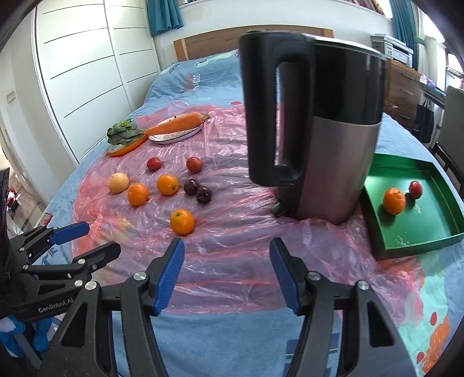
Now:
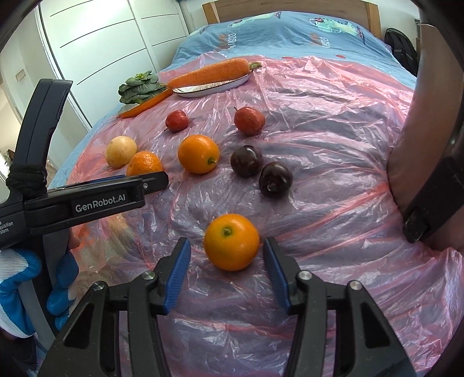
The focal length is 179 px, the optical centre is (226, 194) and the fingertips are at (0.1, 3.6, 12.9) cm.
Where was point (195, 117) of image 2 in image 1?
[165, 160]
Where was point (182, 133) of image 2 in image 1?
[157, 172]
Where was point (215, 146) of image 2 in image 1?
[176, 180]
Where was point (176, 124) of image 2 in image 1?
[153, 166]
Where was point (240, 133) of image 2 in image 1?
[189, 172]
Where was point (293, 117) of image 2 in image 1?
[219, 160]
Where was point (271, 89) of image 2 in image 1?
[212, 139]
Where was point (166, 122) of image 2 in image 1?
[147, 164]
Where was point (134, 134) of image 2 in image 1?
[125, 170]
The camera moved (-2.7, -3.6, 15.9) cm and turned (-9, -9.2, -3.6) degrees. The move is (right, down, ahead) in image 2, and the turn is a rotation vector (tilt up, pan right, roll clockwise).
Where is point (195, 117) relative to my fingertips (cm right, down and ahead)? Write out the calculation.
Same point in image 1: (165, 160)
Lens distortion: too large to triangulate
Depth ≈ 24.5 cm
Right of the camera ≈ -4.6 cm
Down from the camera ≈ -11.5 cm
From the fingertips = (right, down, depth) - fingertips = (-4.6, -11.5, 24.5) - (0.1, 3.6, 12.9) = (-4.7, -15.1, 11.6) cm
Would the fingertips close on that exact spot? no
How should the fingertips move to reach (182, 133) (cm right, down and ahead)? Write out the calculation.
Same point in image 1: (157, 172)
Lens distortion: small
With the camera's turn undone = (157, 172) rotated by (9, 9.2, 3.6) degrees = (189, 141)
Disparity in y = 141 - 133 = 8 px, too small to triangulate
Depth ≈ 22.4 cm
Right of the camera ≈ -5.9 cm
Down from the camera ≈ -8.1 cm
From the fingertips = (right, down, depth) - fingertips = (-5.9, -8.1, 22.4) - (0.1, 3.6, 12.9) = (-6.0, -11.7, 9.5) cm
Would the fingertips close on that exact spot? no
